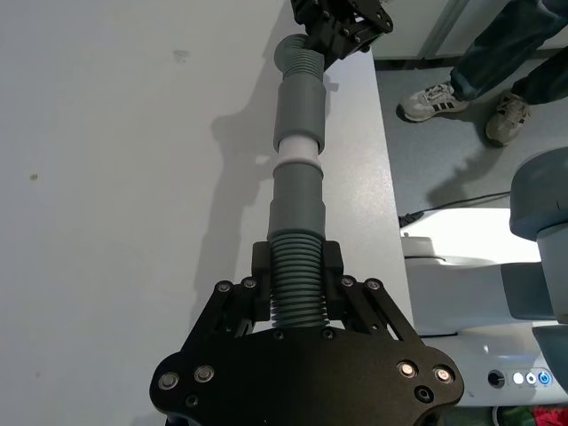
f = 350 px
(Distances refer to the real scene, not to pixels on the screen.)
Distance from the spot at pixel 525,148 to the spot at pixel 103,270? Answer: Somewhere around 52.7 inches.
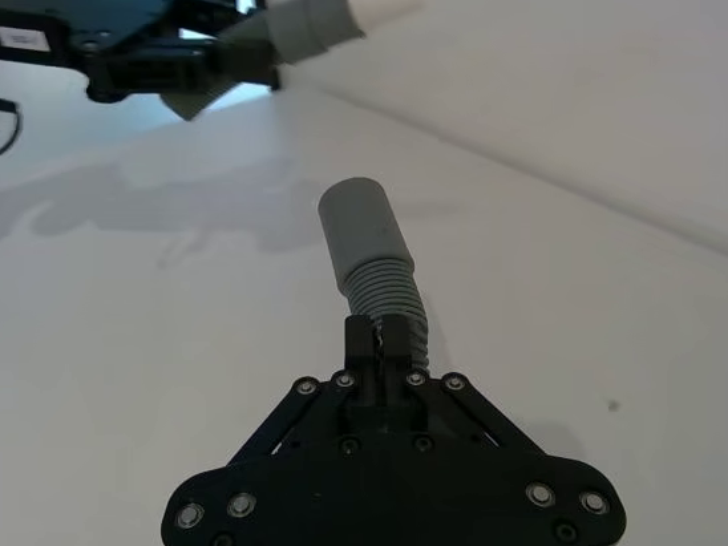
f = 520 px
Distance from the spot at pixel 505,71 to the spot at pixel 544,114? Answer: Somewhere around 2.3 inches.
